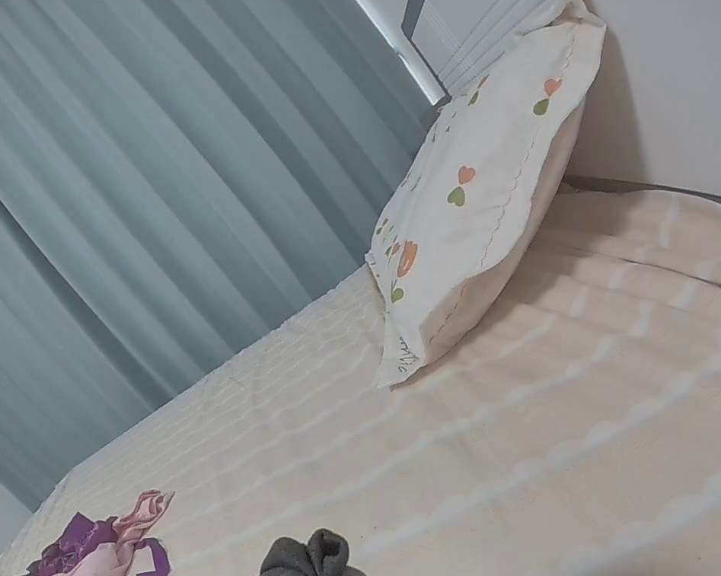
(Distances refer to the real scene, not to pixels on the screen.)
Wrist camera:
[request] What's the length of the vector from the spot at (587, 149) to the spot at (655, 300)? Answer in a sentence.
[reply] My estimate is 0.9 ft.
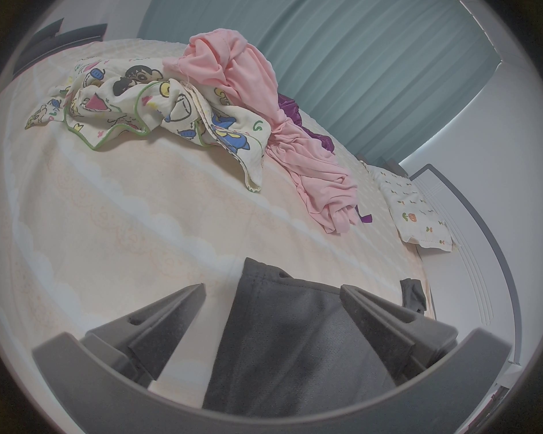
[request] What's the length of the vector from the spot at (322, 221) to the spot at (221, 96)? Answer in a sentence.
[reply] My estimate is 0.7 ft.
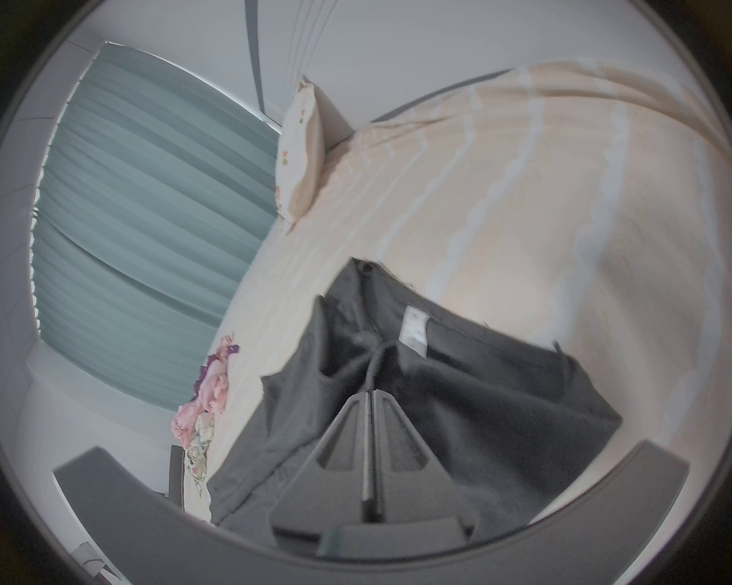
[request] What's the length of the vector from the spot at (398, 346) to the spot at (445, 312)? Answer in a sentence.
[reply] My estimate is 0.1 ft.
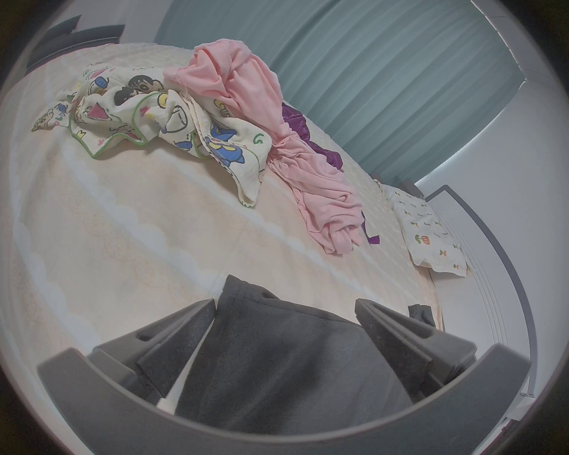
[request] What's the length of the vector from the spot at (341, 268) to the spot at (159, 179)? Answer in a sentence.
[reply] My estimate is 0.8 ft.
